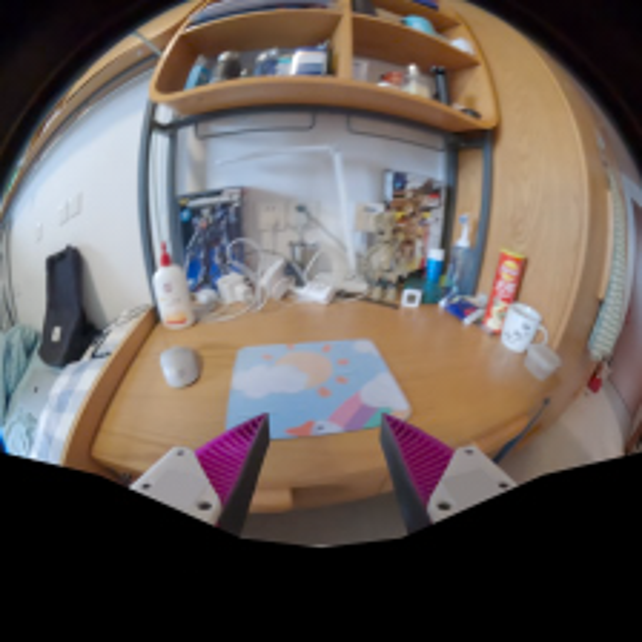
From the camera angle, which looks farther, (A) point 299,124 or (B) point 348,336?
(A) point 299,124

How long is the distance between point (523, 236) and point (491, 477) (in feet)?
1.93

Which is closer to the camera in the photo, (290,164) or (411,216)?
(290,164)

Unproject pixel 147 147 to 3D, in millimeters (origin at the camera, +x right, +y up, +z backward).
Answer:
(-399, 396, -350)

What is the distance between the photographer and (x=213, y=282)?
57.8 cm

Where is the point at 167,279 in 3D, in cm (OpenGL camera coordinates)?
(-28.0, 7.4, -39.0)

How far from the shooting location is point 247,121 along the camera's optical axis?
1.499ft

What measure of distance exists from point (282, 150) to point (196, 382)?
1.833 ft

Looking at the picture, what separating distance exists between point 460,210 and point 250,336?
2.259ft

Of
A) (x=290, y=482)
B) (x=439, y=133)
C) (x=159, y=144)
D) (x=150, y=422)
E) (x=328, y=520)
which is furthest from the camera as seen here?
(x=328, y=520)

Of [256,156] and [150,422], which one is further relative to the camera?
[256,156]

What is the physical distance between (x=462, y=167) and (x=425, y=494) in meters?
0.82

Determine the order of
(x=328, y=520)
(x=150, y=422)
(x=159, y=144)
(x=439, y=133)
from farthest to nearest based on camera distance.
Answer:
(x=328, y=520) → (x=439, y=133) → (x=159, y=144) → (x=150, y=422)

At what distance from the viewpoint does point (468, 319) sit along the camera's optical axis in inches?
18.25

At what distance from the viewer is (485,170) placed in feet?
1.48

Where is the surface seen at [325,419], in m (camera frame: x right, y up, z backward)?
(0.004, -0.106, -0.253)

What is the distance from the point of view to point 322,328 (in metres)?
0.43

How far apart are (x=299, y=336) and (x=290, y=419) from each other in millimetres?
176

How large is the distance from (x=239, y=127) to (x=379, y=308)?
566 mm

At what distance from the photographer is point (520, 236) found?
419mm

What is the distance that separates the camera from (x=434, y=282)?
659mm

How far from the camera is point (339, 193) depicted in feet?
1.99

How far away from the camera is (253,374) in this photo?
1.040 ft
